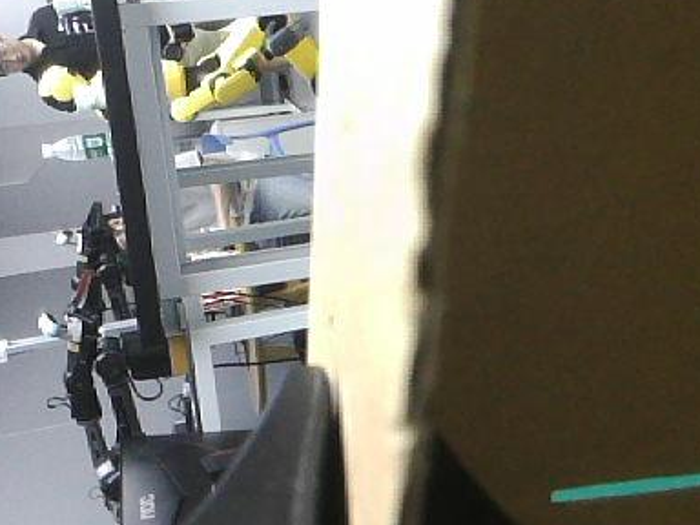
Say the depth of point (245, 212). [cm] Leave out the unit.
400.1
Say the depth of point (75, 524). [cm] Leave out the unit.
346.1
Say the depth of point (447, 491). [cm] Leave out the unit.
8.6
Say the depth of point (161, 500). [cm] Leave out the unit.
178.9
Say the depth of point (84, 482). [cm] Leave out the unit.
365.6
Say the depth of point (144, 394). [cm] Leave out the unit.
222.6
